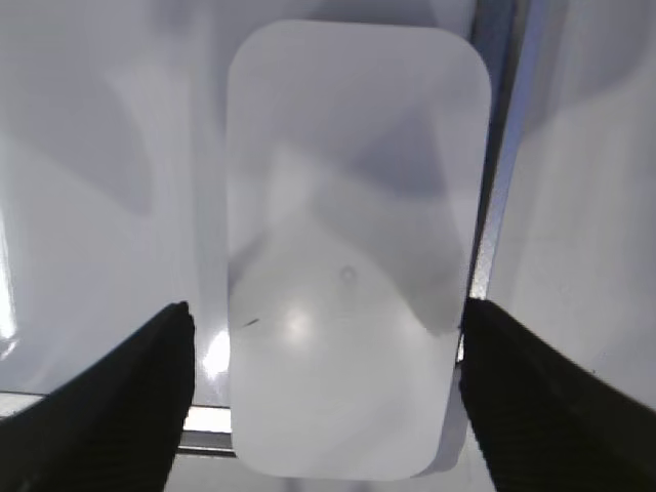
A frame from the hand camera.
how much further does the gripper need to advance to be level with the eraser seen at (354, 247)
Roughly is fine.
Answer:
Approx. 1 cm.
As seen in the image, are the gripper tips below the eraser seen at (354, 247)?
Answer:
Yes.
